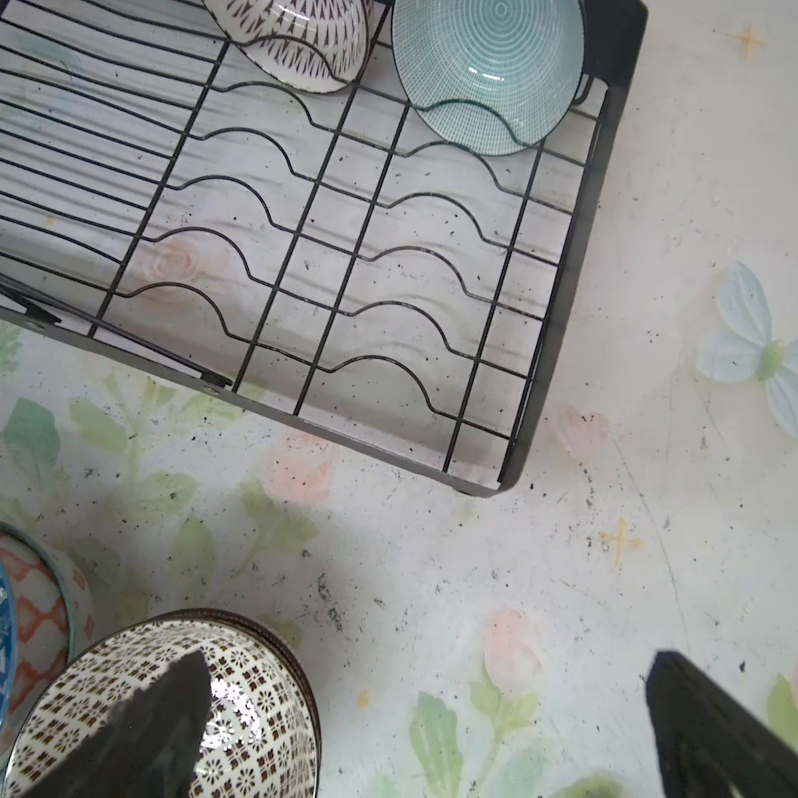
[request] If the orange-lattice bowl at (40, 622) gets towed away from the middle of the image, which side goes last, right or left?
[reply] Right.
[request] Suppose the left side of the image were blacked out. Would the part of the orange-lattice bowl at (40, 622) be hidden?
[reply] Yes.
